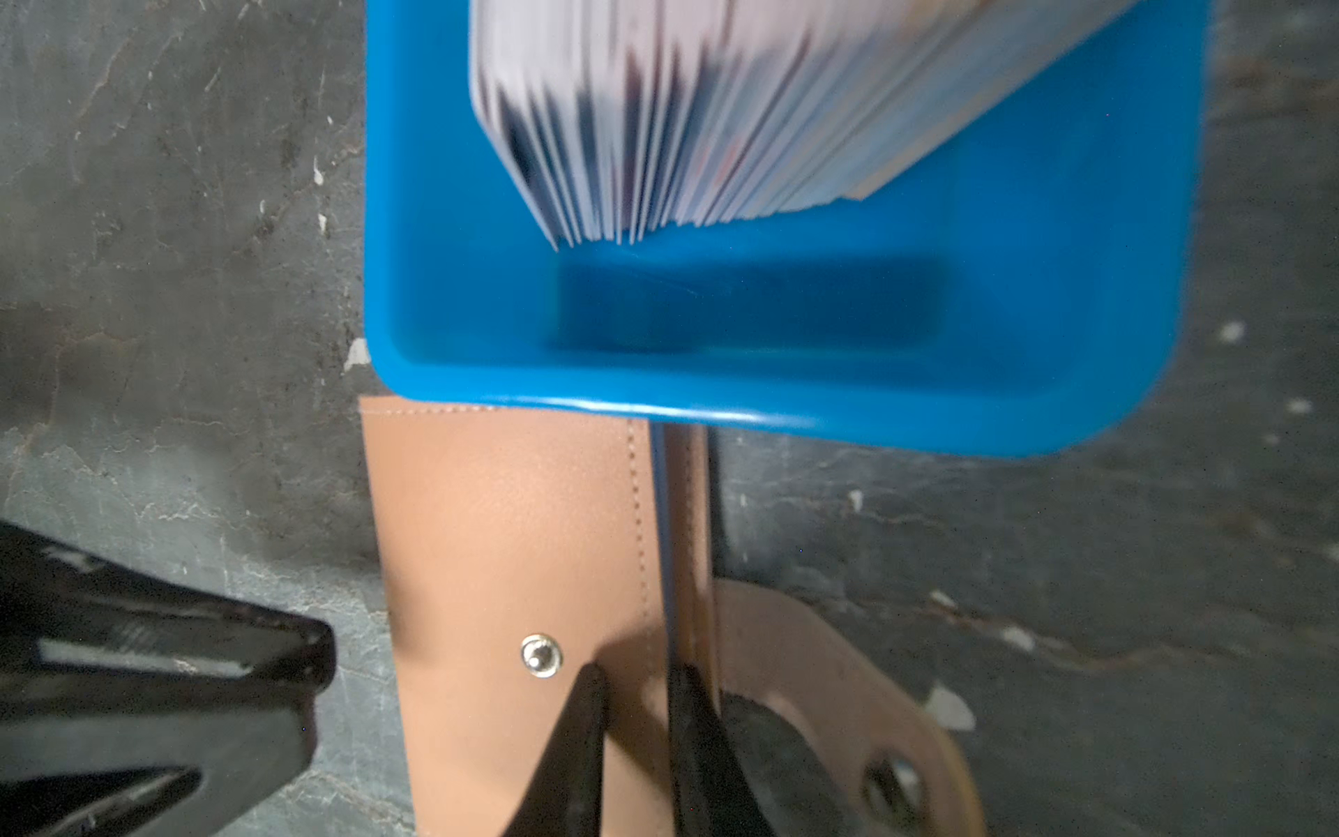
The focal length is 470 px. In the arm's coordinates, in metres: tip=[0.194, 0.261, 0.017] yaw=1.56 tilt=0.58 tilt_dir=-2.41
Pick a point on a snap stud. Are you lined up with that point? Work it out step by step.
Snap stud: pixel (540, 655)
Spot straight below the gripper: (648, 687)
Error right in the picture ~ -0.023 m
Error up in the picture ~ 0.004 m
Picture right, in the arm's axes = (cos(yaw), sin(yaw)) = (cos(1.56), sin(1.56)) = (0.011, 1.000)
Picture up, in the arm's axes = (-sin(yaw), cos(yaw)) = (-1.000, 0.011)
Move = error right * picture right + error up * picture up = -0.023 * (0.011, 1.000) + 0.004 * (-1.000, 0.011) = (-0.004, -0.023) m
Target = tip + move = (0.194, 0.261) + (-0.004, -0.023) = (0.190, 0.238) m
Distance to move = sqrt((-0.004)**2 + (-0.023)**2) = 0.023 m
Lined up (within 0.02 m)? 0.023 >= 0.02, so no
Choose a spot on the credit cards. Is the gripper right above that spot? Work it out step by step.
Credit cards: pixel (724, 109)
Spot straight below the gripper: (648, 687)
Error right in the picture ~ 0.023 m
Error up in the picture ~ 0.084 m
Picture right, in the arm's axes = (cos(yaw), sin(yaw)) = (cos(1.56), sin(1.56)) = (0.011, 1.000)
Picture up, in the arm's axes = (-sin(yaw), cos(yaw)) = (-1.000, 0.011)
Move = error right * picture right + error up * picture up = 0.023 * (0.011, 1.000) + 0.084 * (-1.000, 0.011) = (-0.084, 0.024) m
Target = tip + move = (0.194, 0.261) + (-0.084, 0.024) = (0.110, 0.285) m
Distance to move = sqrt((-0.084)**2 + 0.024**2) = 0.087 m
Lined up (within 0.02 m)? 0.087 >= 0.02, so no
